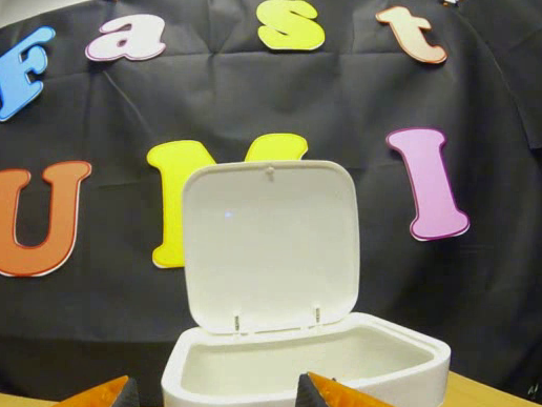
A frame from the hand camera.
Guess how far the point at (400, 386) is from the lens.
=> around 15.4 centimeters
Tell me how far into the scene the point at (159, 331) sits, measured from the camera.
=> around 56.0 centimeters
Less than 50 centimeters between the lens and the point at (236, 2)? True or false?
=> false
